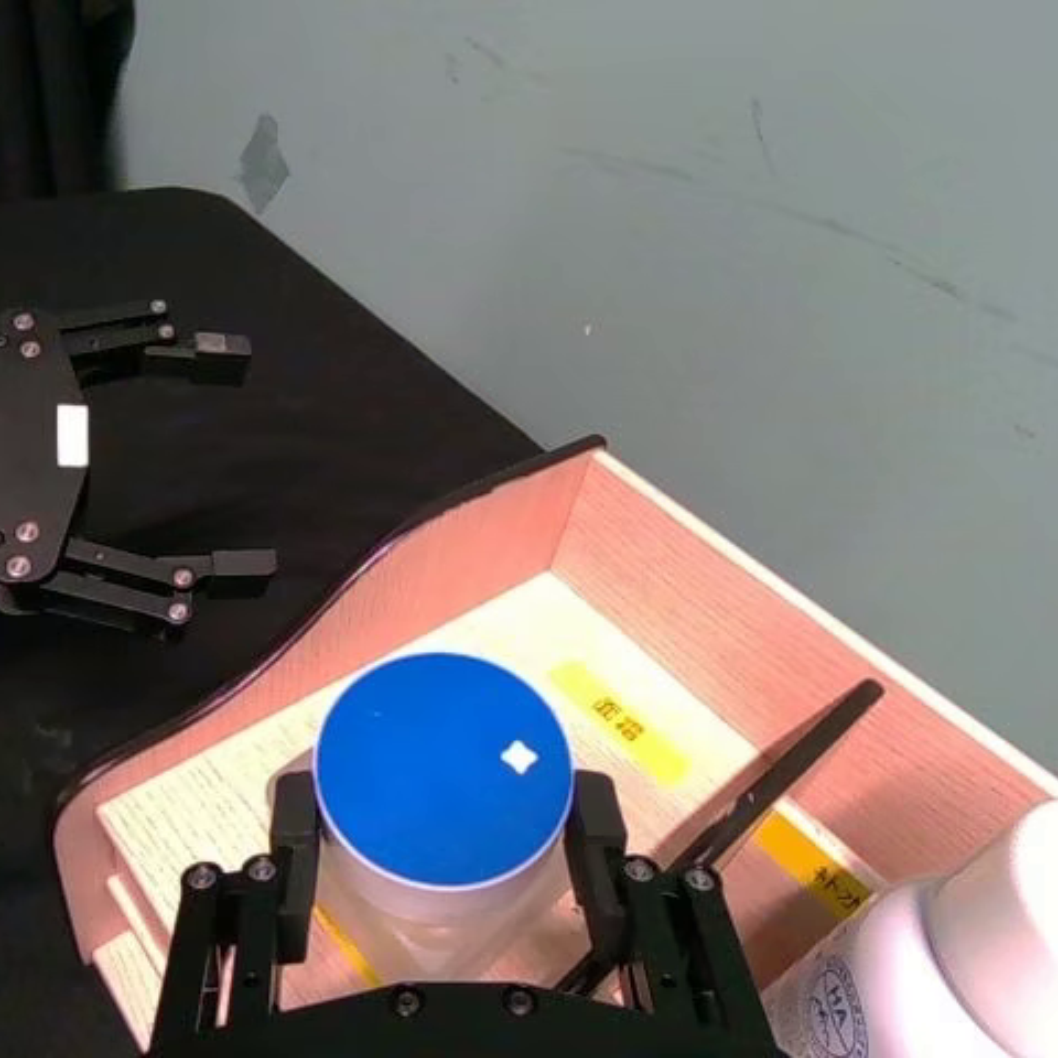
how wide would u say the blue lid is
~4.5 centimeters

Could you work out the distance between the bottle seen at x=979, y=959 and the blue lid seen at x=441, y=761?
~8.5 centimeters

